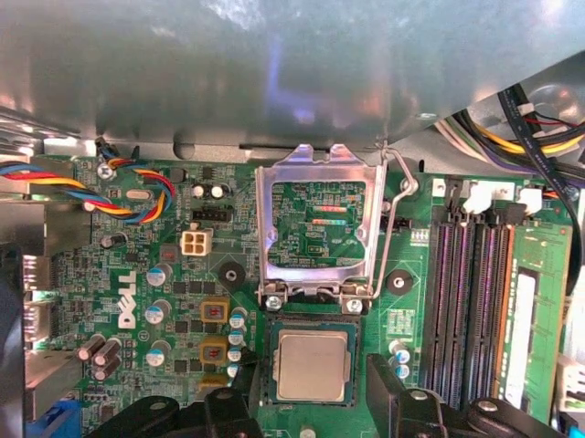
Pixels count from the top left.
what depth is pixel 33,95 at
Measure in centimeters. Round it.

9 centimeters

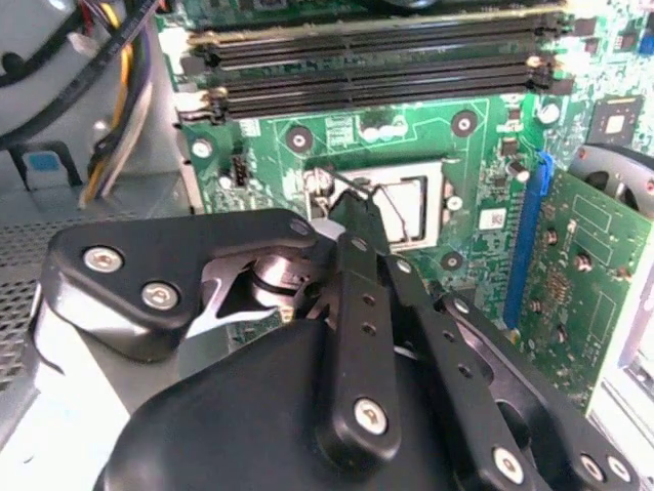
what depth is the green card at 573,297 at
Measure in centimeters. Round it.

18 centimeters

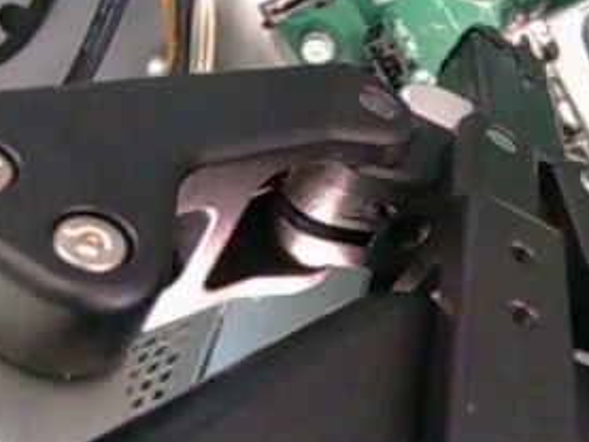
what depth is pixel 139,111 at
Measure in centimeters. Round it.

9 centimeters

